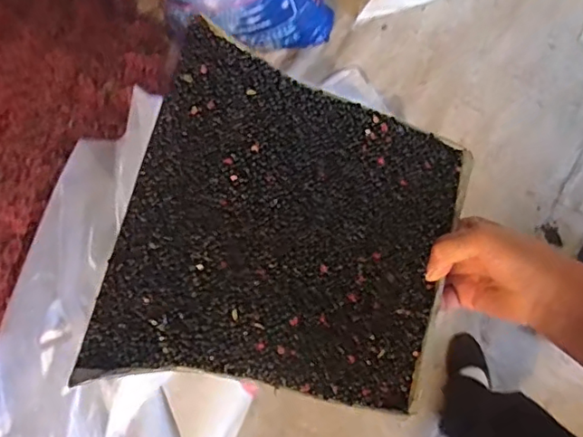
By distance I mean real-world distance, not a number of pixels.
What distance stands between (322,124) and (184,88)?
10.7 cm

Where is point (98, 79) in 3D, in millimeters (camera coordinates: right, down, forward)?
(-459, -335, 1423)

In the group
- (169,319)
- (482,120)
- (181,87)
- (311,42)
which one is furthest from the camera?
(311,42)

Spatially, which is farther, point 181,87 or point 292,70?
point 292,70

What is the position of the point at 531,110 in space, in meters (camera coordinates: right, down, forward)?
(0.575, -0.257, 1.319)

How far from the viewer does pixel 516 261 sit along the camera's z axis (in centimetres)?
38.5

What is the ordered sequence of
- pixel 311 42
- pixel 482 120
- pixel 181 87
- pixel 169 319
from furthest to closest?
pixel 311 42
pixel 482 120
pixel 181 87
pixel 169 319

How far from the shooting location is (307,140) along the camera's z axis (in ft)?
1.33

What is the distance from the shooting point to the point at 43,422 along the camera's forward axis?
4.307 ft

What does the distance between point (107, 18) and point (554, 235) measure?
3.972ft

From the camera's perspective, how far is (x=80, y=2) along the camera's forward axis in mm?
1491

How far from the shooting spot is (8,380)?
52.86 inches

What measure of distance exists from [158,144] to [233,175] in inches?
2.65

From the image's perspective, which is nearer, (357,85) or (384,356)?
(384,356)

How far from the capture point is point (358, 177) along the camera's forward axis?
0.41 m

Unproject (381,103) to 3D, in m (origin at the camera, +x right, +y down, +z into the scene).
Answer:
(0.223, -0.282, 1.390)

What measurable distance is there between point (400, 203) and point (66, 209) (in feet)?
3.69

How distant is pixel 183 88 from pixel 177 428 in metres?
0.99

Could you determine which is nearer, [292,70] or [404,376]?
[404,376]

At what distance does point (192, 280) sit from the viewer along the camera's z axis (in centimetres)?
39.3

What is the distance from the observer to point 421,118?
1.36m

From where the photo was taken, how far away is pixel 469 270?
449mm

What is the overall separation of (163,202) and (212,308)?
86 millimetres
